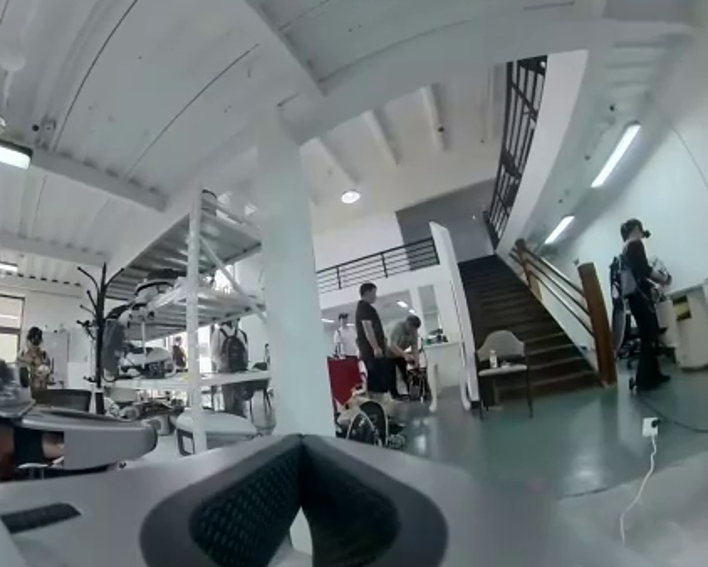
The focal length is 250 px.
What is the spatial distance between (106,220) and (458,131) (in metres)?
6.78

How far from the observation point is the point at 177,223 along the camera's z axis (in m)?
1.02

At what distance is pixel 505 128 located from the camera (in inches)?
125.71

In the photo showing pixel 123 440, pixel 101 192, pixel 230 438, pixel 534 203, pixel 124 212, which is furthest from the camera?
pixel 534 203

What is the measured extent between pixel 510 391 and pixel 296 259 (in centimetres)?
244.9

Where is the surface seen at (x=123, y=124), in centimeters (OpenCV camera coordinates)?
(-151.9, -116.2, 116.7)

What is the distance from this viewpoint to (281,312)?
1.19m

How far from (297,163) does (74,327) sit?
4.72 meters

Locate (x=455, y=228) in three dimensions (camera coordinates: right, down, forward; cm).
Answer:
(243.2, -130.5, 600.3)

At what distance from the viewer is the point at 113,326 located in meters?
0.90

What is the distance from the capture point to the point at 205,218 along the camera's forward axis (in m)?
1.09

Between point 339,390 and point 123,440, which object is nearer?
point 123,440

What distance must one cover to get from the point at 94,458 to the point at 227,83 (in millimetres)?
1887

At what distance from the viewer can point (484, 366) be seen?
86.51 inches

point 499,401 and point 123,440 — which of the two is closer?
point 123,440

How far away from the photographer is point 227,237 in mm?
1319

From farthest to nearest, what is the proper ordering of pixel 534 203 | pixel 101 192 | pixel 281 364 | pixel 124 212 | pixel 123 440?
pixel 534 203 → pixel 124 212 → pixel 101 192 → pixel 281 364 → pixel 123 440

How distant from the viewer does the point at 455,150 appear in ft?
19.74

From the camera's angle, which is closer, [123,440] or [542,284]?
[123,440]

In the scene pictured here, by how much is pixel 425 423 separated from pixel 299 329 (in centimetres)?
160.6

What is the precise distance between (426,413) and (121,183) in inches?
141.40

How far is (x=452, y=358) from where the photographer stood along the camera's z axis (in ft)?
8.32

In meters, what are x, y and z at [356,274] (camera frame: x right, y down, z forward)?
(0.070, -0.242, 6.638)
